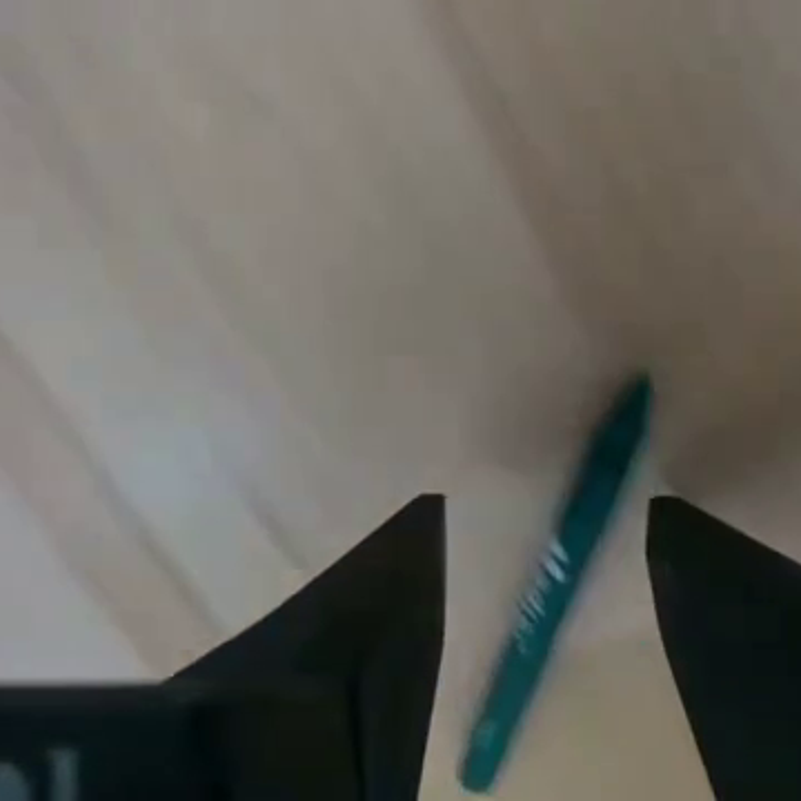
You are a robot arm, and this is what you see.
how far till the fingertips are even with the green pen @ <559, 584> 0.009 meters ahead.
